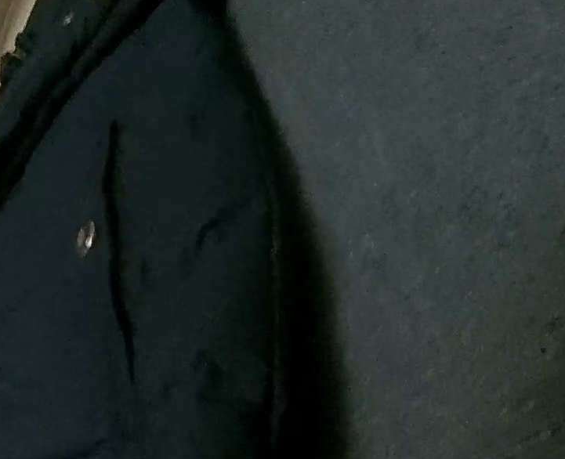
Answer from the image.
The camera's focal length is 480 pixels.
What distance separates the surface at <257, 247> from the camera? A rough figure will do.
=> 5 inches.
What's the depth of the surface at <173, 227> in this frame? A rough figure will do.
=> 6 inches.
depth check: the surface at <210, 89> vs the surface at <73, 166>, which is farther
=> The surface at <73, 166>.
